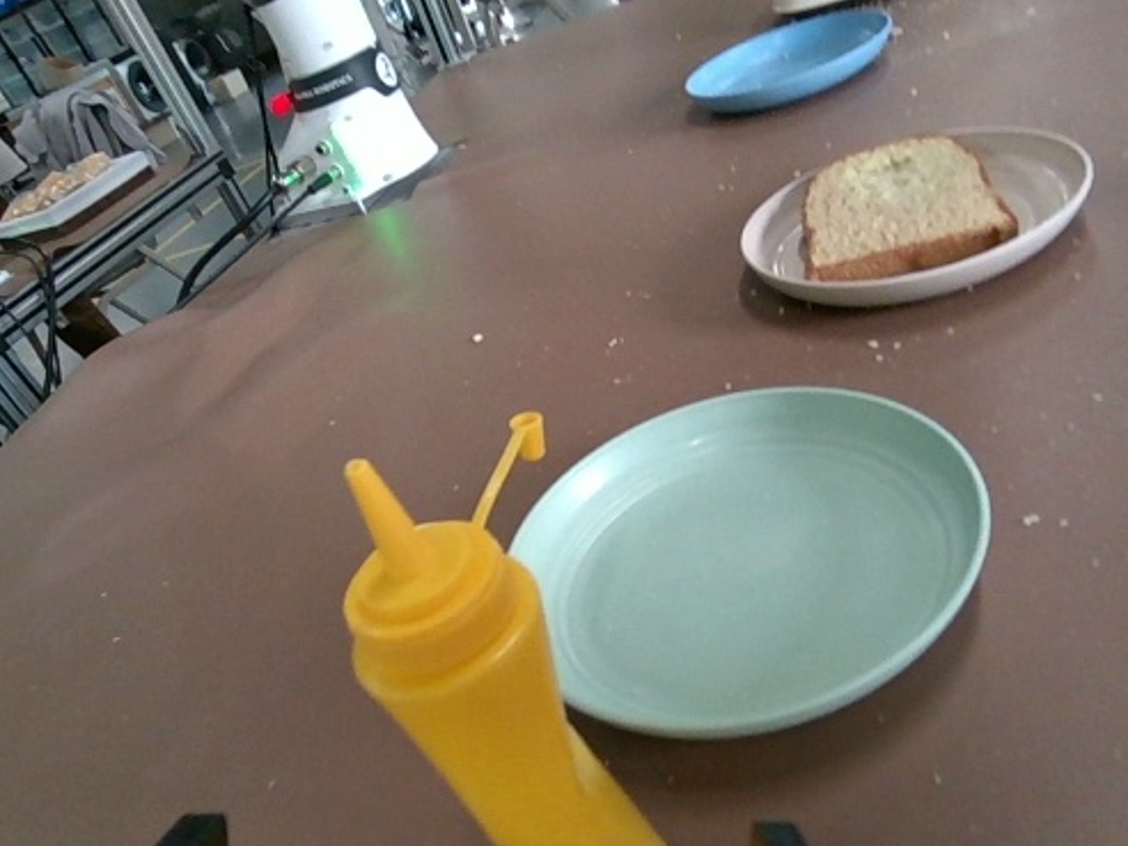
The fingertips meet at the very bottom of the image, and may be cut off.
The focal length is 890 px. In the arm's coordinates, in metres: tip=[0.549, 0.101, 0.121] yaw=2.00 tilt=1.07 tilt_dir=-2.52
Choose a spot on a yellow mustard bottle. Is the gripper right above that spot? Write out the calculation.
Yellow mustard bottle: pixel (445, 615)
Spot straight below the gripper: below the image
Gap right in the image ≈ -0.005 m
Gap up in the image ≈ 0.040 m
Image right, in the arm's axes = (cos(yaw), sin(yaw)) = (cos(2.00), sin(2.00)) = (-0.416, 0.909)
Image up, in the arm's axes = (-sin(yaw), cos(yaw)) = (-0.909, -0.416)
Move = gap right * image right + gap up * image up = -0.005 * (-0.416, 0.909) + 0.040 * (-0.909, -0.416) = (-0.034, -0.021) m
New position = tip + move = (0.549, 0.101) + (-0.034, -0.021) = (0.515, 0.080) m
Distance to move = sqrt((-0.034)^2 + (-0.021)^2) = 0.040 m
Lined up (within 0.02 m)? 0.040 >= 0.02, so no
